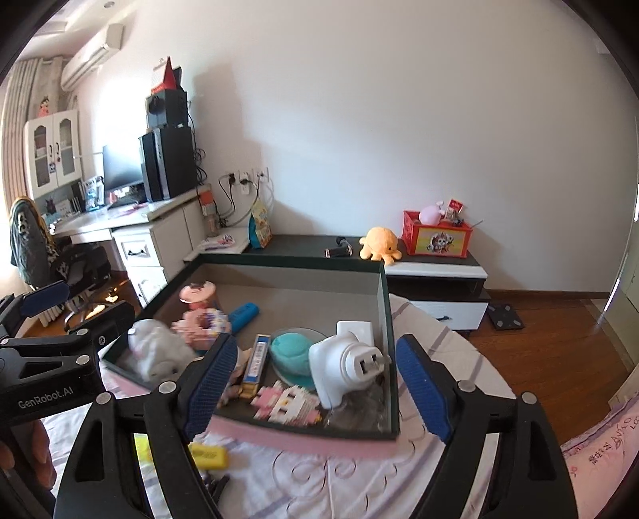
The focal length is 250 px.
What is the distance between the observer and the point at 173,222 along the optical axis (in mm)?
1018

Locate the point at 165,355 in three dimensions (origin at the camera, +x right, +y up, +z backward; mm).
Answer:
(-123, -67, -167)

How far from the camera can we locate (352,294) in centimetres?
35.1

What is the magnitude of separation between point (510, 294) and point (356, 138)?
1503 mm

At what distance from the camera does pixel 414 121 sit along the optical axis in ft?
3.304

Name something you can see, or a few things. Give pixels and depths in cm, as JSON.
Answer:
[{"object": "white plug adapter", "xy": [344, 363], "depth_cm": 17.5}]

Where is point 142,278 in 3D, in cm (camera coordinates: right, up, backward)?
(-86.7, -2.3, -102.1)

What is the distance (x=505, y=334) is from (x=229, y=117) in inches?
79.86

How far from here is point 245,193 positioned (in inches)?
50.83

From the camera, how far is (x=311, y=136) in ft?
3.678

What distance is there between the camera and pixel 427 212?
43.33 inches

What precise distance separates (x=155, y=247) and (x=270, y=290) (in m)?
0.857

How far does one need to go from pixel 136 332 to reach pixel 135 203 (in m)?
1.366

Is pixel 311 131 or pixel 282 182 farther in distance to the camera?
pixel 282 182

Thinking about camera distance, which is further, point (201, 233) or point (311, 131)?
point (201, 233)

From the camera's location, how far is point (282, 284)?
36.4 centimetres

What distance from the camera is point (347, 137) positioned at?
1104 millimetres

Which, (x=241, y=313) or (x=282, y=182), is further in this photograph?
(x=282, y=182)
